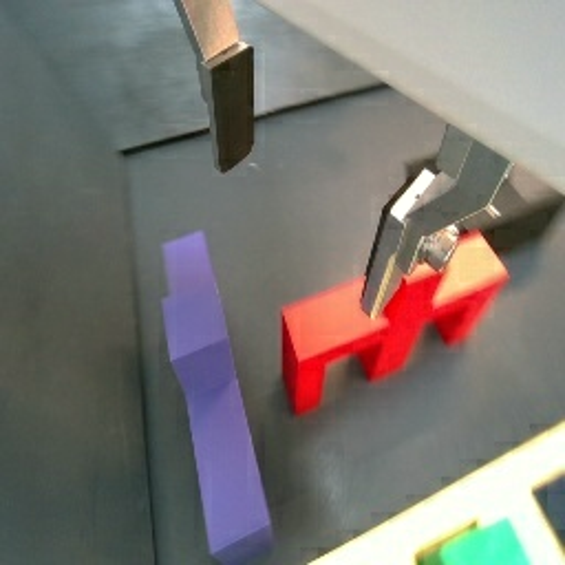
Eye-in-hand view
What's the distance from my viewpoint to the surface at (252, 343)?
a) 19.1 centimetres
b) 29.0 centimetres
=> b
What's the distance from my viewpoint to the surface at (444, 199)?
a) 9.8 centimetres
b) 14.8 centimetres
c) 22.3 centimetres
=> a
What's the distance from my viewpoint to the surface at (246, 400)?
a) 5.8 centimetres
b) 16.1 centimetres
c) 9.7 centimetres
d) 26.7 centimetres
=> d
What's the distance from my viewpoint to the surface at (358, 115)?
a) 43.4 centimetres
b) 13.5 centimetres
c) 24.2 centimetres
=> a
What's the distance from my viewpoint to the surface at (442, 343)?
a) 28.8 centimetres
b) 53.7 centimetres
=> a
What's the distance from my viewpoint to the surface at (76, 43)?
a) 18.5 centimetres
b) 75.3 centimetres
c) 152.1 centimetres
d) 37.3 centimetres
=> d
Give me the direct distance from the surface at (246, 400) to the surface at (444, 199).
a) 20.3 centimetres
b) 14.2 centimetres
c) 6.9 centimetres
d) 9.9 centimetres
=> a
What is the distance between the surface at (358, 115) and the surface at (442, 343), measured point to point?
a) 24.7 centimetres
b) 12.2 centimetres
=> a
